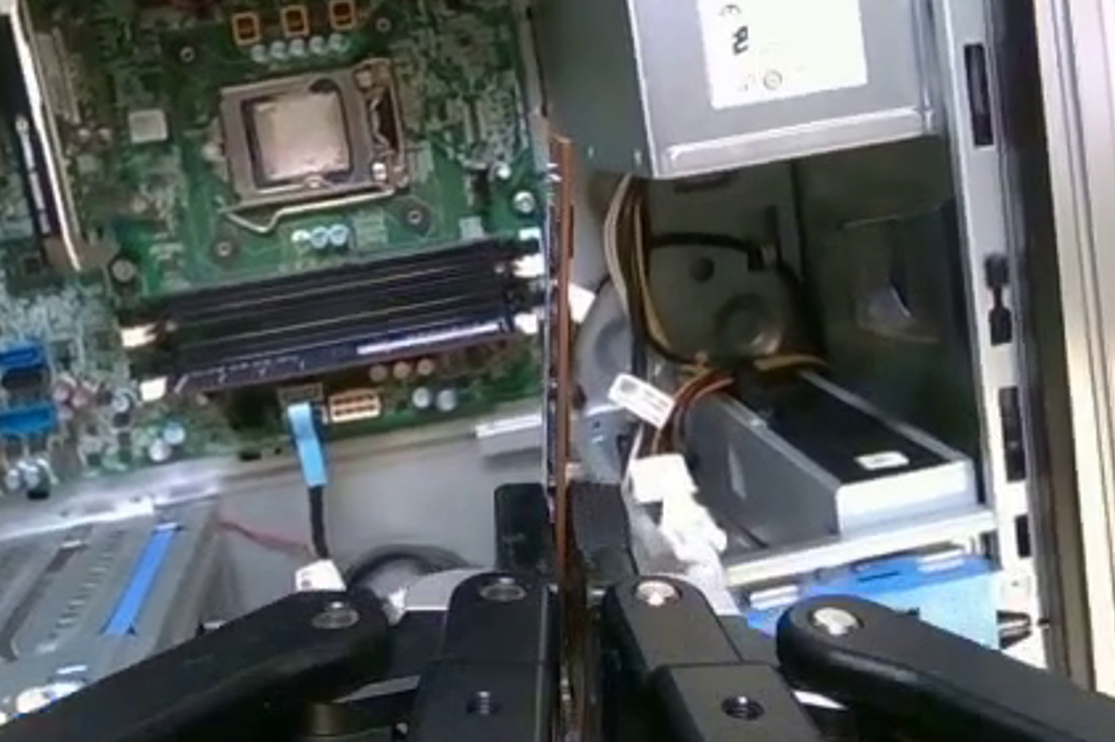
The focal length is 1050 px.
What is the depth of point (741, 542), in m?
0.315
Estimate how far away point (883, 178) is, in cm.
32.0
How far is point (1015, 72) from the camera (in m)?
0.266
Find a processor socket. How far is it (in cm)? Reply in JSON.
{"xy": [310, 135], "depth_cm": 39.8}
